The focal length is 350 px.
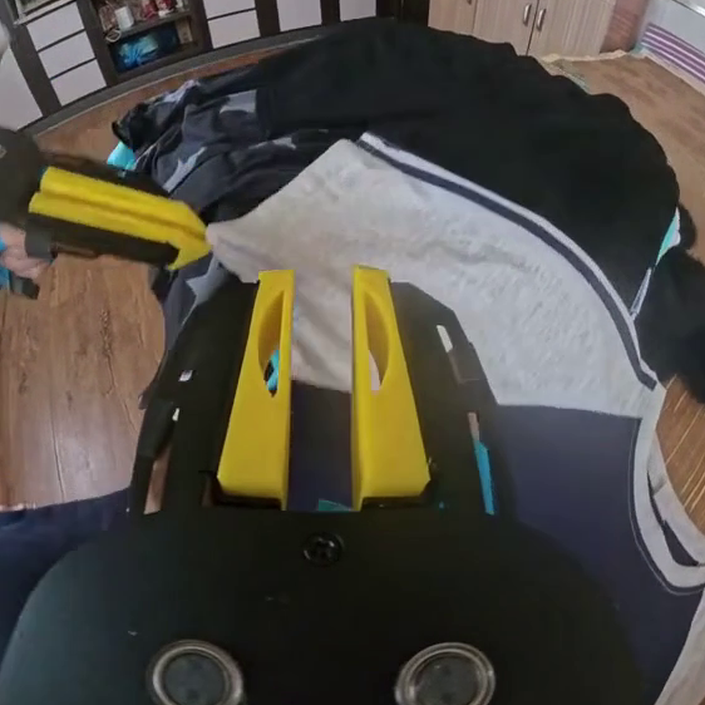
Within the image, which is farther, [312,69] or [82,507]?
[312,69]

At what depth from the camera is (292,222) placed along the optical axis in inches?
10.10

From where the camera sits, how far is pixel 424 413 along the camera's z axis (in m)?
0.077

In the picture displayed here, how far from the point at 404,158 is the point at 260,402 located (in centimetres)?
30.9

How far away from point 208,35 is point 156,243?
2740 mm

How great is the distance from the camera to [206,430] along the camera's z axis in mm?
69

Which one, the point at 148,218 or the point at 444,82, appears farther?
the point at 444,82

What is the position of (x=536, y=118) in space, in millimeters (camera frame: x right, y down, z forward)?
(246, -281, 344)

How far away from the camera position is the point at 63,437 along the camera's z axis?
2.729 ft

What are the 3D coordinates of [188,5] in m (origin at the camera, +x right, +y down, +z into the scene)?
(-1.111, -2.312, 1.404)

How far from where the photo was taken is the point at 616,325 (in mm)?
276

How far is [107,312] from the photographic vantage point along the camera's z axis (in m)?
0.993

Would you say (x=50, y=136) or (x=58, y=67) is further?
(x=50, y=136)

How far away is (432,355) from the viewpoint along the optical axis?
8.9 cm

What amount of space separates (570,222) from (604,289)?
72 mm

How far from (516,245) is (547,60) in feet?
3.274

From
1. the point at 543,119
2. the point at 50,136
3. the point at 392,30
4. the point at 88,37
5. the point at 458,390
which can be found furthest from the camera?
the point at 50,136

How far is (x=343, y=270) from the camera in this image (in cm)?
24.8

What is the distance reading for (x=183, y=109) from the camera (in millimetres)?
369

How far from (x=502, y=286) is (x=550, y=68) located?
955 millimetres

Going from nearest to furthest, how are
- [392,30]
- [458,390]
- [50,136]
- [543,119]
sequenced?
[458,390], [543,119], [392,30], [50,136]

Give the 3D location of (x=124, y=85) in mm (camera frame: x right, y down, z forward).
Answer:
(-1647, -1835, 1650)

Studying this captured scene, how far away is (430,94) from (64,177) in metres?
0.443
